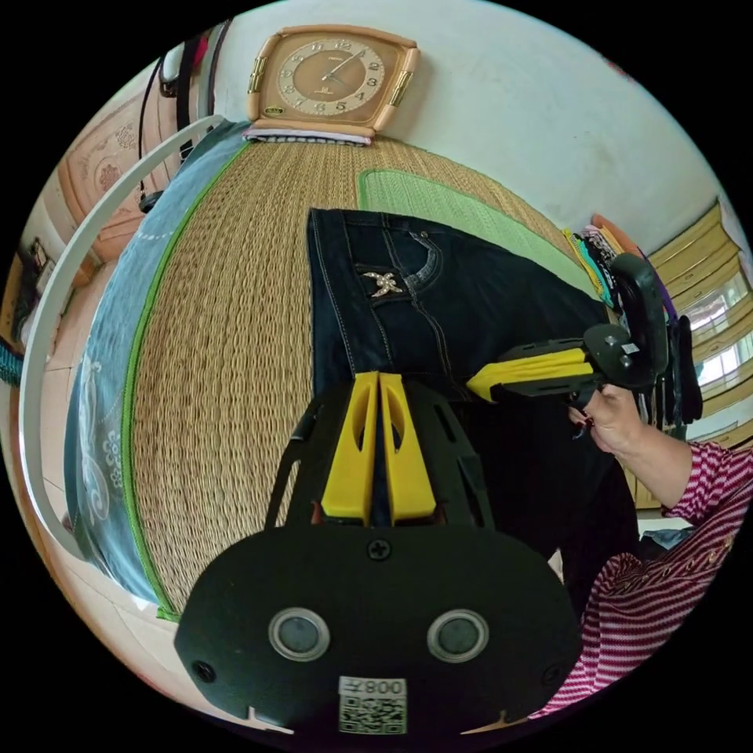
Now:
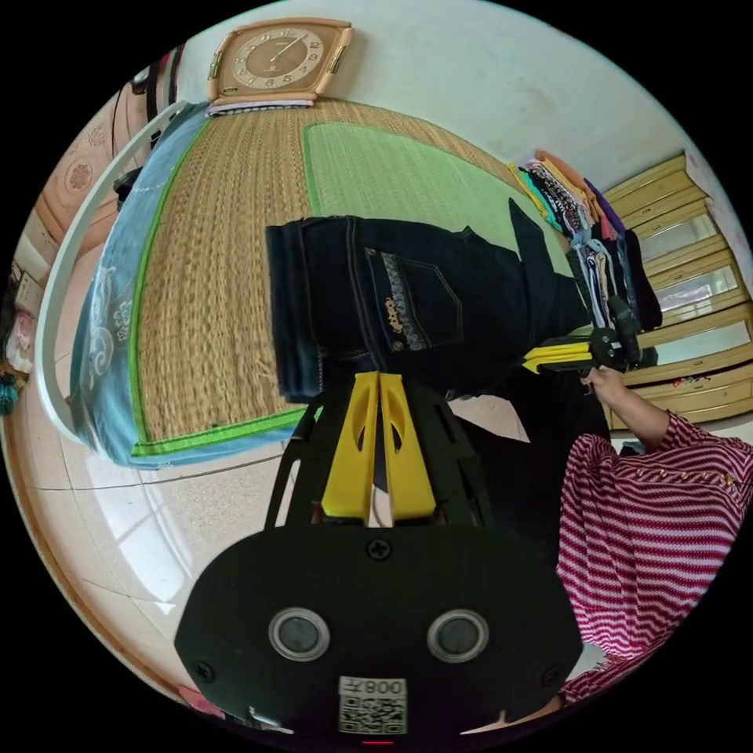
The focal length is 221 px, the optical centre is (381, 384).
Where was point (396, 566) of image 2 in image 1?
on the gripper
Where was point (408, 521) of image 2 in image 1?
on the gripper
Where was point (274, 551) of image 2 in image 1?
on the gripper
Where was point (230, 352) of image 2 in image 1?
hidden
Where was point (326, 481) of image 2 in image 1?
on the gripper
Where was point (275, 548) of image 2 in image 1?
on the gripper
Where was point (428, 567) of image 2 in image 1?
on the gripper
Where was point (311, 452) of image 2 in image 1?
on the gripper
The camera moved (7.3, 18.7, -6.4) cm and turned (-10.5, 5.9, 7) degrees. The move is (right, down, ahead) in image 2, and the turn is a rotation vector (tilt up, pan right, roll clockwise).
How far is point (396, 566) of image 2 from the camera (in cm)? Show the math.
Same point in image 1: it moves with the camera, so can't triangulate
Estimated depth ≈ 4.3 cm
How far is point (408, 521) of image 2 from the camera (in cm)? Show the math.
Same point in image 1: it moves with the camera, so can't triangulate
Estimated depth ≈ 6.2 cm
